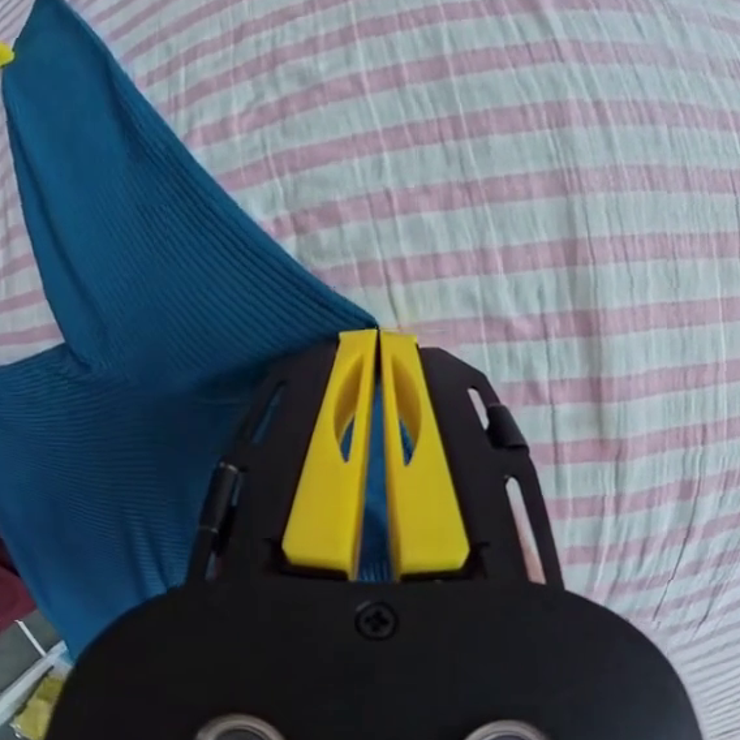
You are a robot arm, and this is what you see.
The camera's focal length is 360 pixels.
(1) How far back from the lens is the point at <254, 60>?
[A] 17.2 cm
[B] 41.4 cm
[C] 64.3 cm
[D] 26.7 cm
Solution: A
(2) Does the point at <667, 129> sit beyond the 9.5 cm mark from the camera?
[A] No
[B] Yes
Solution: B
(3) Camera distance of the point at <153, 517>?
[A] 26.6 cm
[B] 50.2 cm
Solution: A
